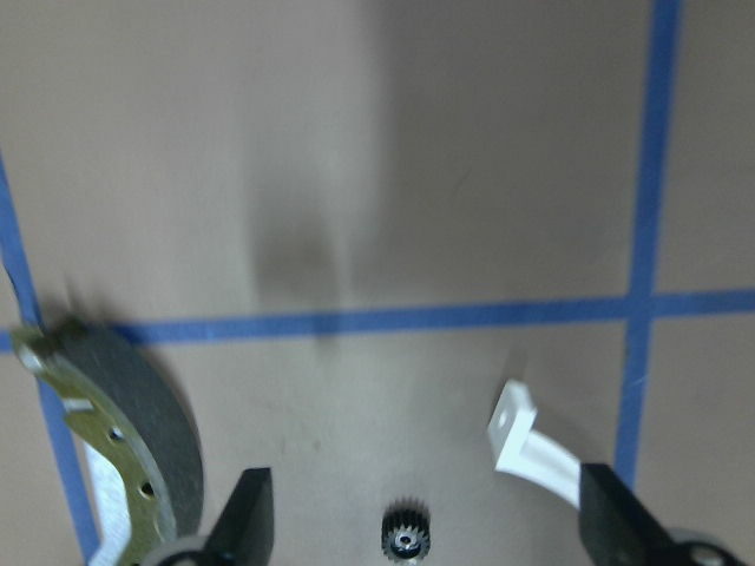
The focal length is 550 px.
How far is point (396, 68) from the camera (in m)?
0.19
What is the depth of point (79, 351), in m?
0.20
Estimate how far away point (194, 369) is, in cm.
22.4
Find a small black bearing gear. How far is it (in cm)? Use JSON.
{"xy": [405, 525], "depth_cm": 23.9}
